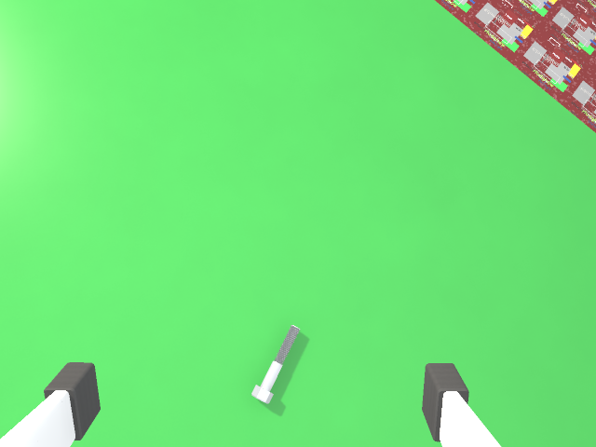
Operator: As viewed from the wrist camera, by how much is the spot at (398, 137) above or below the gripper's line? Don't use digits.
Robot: Up: seven centimetres
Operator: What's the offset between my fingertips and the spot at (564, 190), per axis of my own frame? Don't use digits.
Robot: Right: twenty centimetres, then up: three centimetres, then forward: nineteen centimetres
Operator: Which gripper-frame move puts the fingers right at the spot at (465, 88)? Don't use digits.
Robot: Right: thirteen centimetres, then up: ten centimetres, then forward: twenty-two centimetres
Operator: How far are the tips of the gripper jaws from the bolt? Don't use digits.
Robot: Ten centimetres
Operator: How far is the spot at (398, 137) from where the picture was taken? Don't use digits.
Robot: Thirty-two centimetres
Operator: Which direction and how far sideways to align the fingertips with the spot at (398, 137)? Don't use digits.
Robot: Right: eight centimetres
